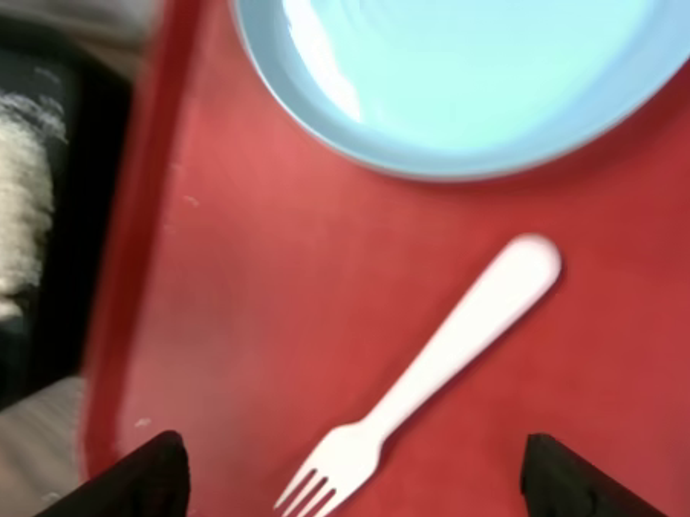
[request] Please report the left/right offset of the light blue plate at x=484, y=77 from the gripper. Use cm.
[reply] Just about 5.0 cm right.
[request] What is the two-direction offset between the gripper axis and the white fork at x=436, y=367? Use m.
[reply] The gripper should go 0.033 m right and 0.048 m down.
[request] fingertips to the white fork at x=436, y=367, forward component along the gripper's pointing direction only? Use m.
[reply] 0.096 m ahead.
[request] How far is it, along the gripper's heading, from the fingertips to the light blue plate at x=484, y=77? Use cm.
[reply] About 13.9 cm along the axis.
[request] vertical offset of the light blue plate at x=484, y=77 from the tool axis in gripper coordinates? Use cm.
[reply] Go 6.1 cm up.
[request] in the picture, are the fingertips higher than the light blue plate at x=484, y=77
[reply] No.
